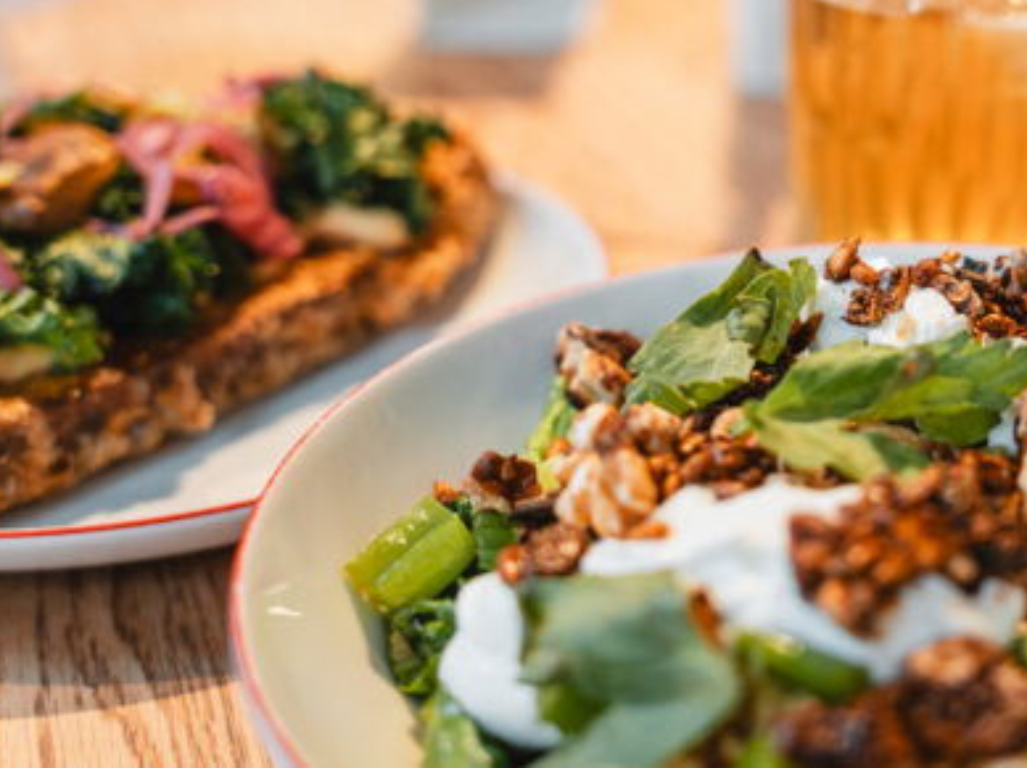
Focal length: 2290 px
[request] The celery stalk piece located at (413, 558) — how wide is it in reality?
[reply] 1.3 centimeters
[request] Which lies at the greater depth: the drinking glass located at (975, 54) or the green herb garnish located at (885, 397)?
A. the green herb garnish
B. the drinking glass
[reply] B.
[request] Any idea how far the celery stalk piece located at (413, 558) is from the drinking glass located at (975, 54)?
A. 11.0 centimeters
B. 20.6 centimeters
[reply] B.
